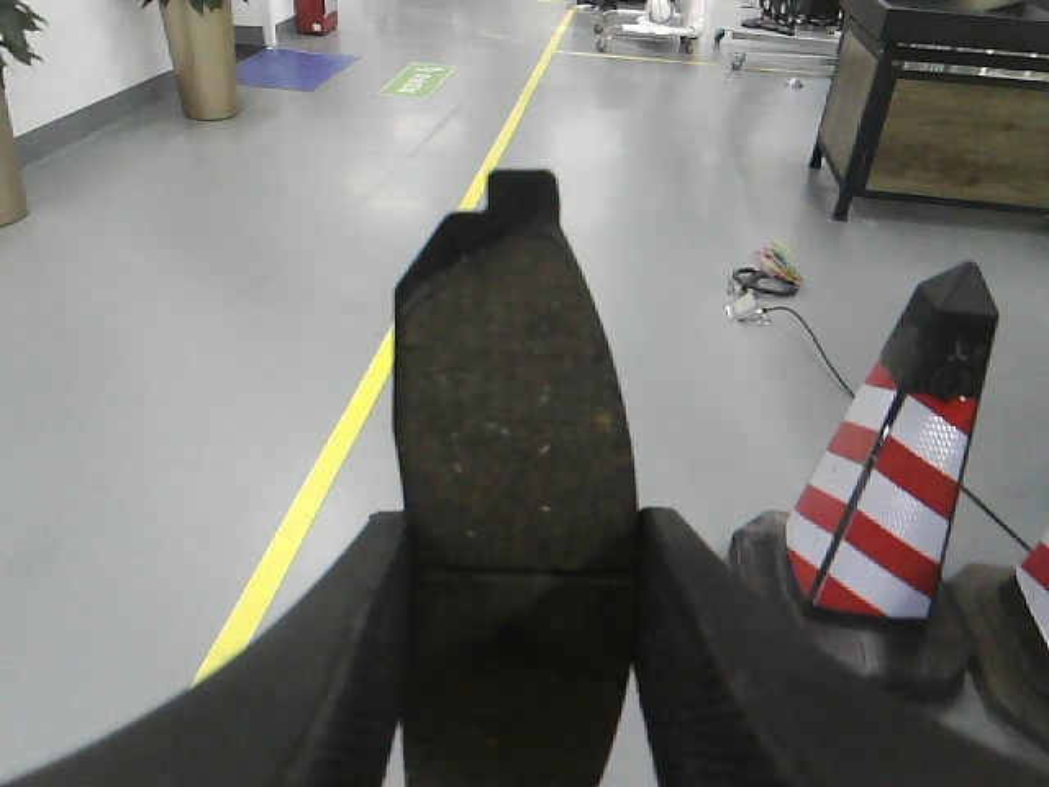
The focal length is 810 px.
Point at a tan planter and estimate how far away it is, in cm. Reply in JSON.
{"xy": [199, 36], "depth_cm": 350.3}
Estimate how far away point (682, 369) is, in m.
2.10
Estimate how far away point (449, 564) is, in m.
0.12
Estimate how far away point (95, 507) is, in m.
1.56
